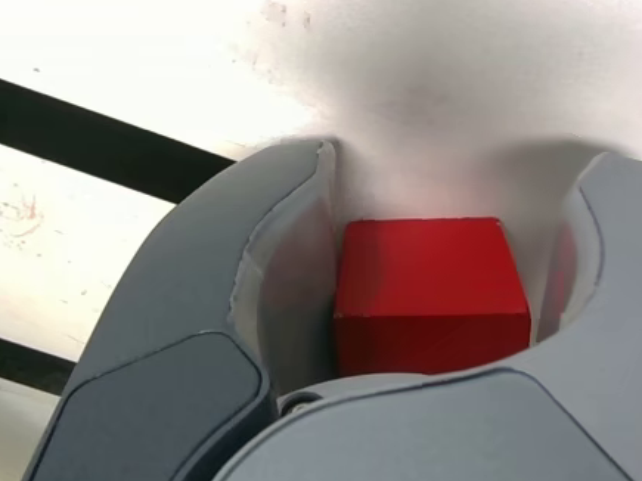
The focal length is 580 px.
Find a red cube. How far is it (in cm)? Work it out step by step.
Pixel: (431, 295)
Edge pixels: (337, 299), (523, 294)
Size in pixels = √((523 - 337)² + (299 - 294)²) = 186 px
Real size ≈ 3.9 cm
Depth = focal length × real size / size in pixels = 580 × 3.9 / 186 = 12.2 cm
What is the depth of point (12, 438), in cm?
20.7
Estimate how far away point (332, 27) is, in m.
0.131
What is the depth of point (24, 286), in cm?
17.4
